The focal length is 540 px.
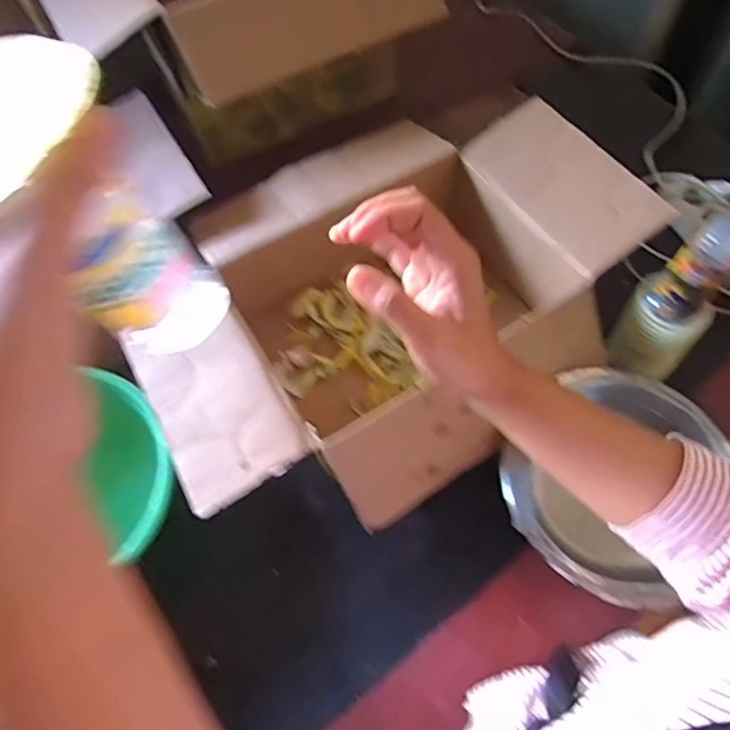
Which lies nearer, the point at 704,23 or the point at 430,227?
the point at 430,227

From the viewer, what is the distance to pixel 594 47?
120.8 cm

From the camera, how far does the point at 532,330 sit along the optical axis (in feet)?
2.04

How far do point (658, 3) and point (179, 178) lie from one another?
3.331ft

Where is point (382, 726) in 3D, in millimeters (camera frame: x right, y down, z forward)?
(16, 333, 522)

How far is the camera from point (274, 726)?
521mm

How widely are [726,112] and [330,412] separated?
43.78 inches

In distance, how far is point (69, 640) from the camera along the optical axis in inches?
6.17

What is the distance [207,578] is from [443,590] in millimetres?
241

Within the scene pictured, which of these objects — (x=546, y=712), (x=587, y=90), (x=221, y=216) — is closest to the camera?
(x=546, y=712)

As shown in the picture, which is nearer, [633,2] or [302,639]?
[302,639]

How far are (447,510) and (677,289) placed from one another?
32.3cm

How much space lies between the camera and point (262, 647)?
1.823ft

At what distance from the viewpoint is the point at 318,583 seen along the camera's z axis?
1.897ft

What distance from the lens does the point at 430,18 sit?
0.66 meters

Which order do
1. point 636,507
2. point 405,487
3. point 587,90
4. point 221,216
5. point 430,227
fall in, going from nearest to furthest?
point 430,227 < point 636,507 < point 405,487 < point 221,216 < point 587,90

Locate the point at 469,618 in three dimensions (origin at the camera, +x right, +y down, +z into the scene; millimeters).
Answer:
(103, 249, 547)

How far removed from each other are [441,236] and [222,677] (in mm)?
480

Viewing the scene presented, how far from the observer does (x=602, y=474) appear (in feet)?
1.04

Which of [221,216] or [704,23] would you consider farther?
[704,23]

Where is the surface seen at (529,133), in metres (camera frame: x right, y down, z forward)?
(0.199, -0.280, 0.635)

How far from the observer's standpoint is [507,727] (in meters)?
0.38

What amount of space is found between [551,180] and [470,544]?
0.42 m
